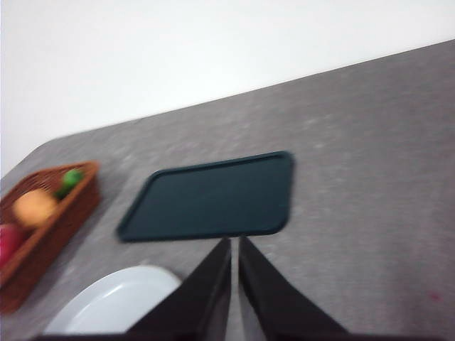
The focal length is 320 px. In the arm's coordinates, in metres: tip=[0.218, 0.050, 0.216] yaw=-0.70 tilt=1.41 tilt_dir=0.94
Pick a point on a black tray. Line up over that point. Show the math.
Black tray: at (213, 195)
Spot straight below the gripper: below the image
Error right in the image ≈ -0.099 m
Error up in the image ≈ 0.297 m
Image right, in the arm's axes = (cos(yaw), sin(yaw)) = (cos(-0.70), sin(-0.70)) = (0.765, -0.644)
Image up, in the arm's axes = (-sin(yaw), cos(yaw)) = (0.644, 0.765)
Move = error right × image right + error up × image up = -0.099 × (0.765, -0.644) + 0.297 × (0.644, 0.765) = (0.116, 0.291) m
New position = tip + move = (0.218, 0.050) + (0.116, 0.291) = (0.334, 0.341) m
Length of the move = √(0.116² + 0.291²) = 0.313 m
Already lined up (within 0.02 m)? 0.313 ≥ 0.02, so no
